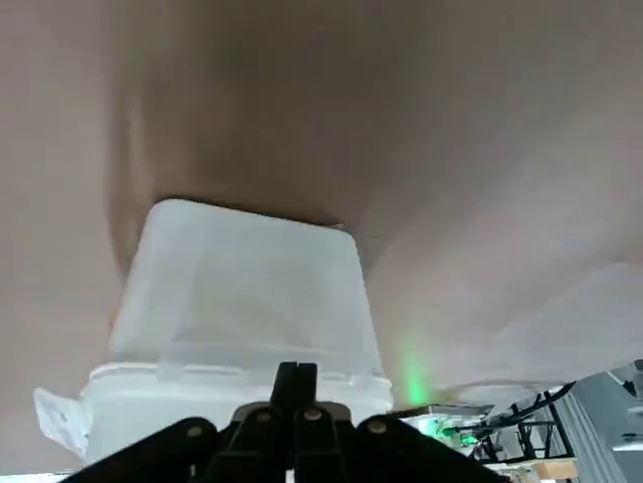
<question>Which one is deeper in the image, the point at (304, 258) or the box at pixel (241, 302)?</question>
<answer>That's the point at (304, 258).</answer>
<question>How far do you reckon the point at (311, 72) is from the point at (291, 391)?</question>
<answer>Straight line: 5.1 inches.</answer>
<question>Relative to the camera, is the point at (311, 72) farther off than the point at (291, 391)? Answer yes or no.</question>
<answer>Yes.</answer>
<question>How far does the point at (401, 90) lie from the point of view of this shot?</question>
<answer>I'd estimate 7.0 inches.</answer>
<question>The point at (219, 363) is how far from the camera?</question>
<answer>It's roughly 6.8 inches from the lens.</answer>
